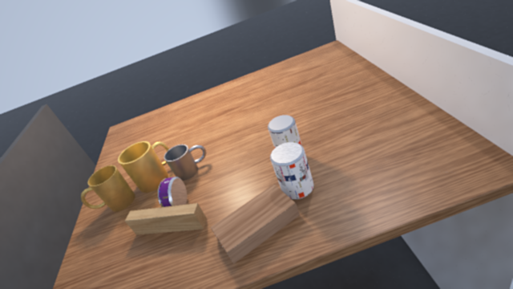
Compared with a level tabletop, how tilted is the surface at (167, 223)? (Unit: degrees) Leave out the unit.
90

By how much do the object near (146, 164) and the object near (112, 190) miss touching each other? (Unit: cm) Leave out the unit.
1.3

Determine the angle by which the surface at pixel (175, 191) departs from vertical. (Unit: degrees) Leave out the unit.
0

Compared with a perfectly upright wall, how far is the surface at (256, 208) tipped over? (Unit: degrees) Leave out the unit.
90

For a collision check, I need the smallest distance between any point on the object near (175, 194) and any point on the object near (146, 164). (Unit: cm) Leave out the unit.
8.5

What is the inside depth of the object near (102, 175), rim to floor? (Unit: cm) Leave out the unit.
9.6

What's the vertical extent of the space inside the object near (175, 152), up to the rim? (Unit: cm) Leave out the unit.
6.9

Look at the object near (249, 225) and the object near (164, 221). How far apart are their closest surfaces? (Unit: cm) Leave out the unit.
4.8

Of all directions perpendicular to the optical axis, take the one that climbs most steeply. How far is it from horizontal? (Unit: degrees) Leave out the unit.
55

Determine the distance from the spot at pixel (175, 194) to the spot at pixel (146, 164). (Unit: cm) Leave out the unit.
14.9

